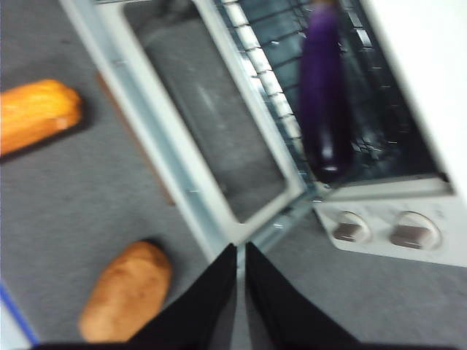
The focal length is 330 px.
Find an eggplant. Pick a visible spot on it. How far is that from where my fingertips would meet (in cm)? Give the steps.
Where the fingertips would meet: pixel (241, 252), depth ≈ 12.3 cm
Eggplant: pixel (325, 116), depth ≈ 31.0 cm
Forward = object depth − fingertip depth = 31.0 − 12.3 = 18.7 cm
Right of the fingertips ≈ 8.0 cm
Down from the fingertips ≈ -8.4 cm
Total distance = √(forward² + right² + down²) = √(18.7² + 8.0² + (-8.4)²) = 22.0 cm
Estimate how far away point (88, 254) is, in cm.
31.0
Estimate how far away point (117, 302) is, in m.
0.269
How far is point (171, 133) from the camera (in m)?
0.233
